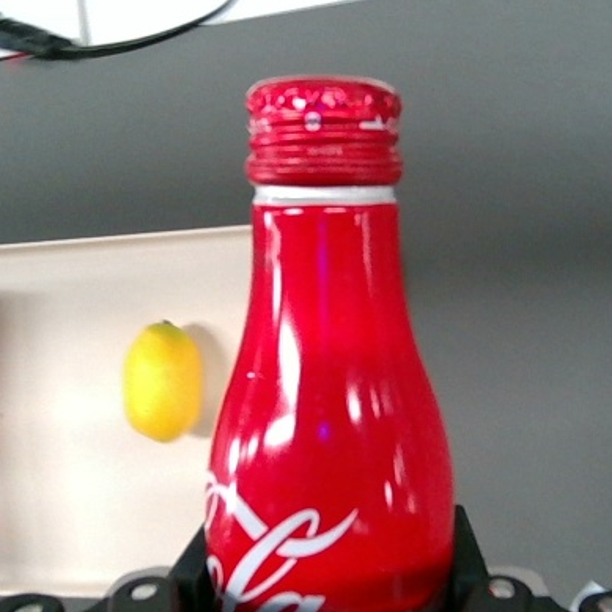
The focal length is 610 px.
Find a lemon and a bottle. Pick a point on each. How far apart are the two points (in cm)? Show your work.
Lemon: pixel (164, 379), depth ≈ 37.7 cm
Bottle: pixel (328, 518), depth ≈ 10.4 cm
Offset across the image ≈ 12.0 cm
Depth offset = 37.7 − 10.4 = 27.3 cm
Total distance = √(offset across the image² + depth offset²) = √(12.0² + 27.3²) = 29.8 cm
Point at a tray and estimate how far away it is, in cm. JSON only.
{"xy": [90, 502], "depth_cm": 45.2}
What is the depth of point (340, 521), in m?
0.10
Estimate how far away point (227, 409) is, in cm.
11.3
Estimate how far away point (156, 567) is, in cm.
44.4
